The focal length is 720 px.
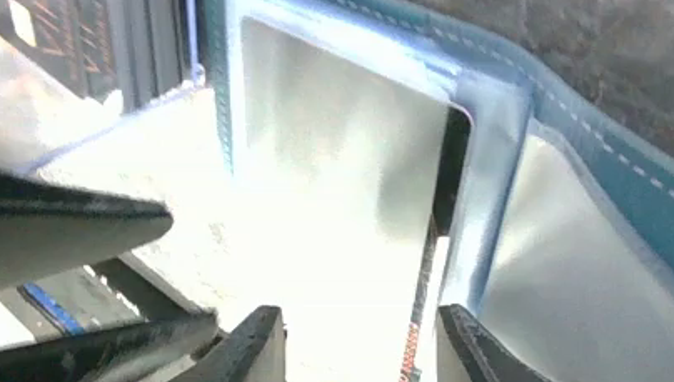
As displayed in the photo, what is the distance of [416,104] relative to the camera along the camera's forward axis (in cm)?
14.1

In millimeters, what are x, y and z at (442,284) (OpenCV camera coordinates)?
(24, 21, 158)

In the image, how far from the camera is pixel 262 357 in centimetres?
11.3

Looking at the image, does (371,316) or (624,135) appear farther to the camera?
(371,316)

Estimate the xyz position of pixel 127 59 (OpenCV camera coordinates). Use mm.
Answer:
(-48, -30, 170)

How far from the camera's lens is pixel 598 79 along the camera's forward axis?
0.12 metres

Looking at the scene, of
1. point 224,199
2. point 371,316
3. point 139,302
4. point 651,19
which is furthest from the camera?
point 139,302

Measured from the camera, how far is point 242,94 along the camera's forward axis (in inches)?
7.06

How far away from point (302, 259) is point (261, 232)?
17 millimetres

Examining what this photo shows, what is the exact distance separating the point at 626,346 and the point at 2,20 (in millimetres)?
177

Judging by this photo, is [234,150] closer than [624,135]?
No

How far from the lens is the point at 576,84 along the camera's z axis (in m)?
0.12

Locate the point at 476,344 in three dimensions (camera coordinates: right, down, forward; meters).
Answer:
(0.022, 0.025, 0.114)

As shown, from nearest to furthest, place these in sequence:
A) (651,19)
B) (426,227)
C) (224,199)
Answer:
1. (651,19)
2. (426,227)
3. (224,199)

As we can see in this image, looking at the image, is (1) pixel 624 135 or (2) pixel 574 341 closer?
(1) pixel 624 135

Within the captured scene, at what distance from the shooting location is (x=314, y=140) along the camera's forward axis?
167mm

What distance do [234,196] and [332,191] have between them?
0.04 meters

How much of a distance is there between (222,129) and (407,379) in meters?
0.08

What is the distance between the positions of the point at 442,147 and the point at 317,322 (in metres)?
0.09

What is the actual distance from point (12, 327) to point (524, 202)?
39.0 centimetres

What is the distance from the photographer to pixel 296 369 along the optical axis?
230 millimetres

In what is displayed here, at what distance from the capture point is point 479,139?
0.437 feet

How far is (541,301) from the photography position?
14.2 centimetres
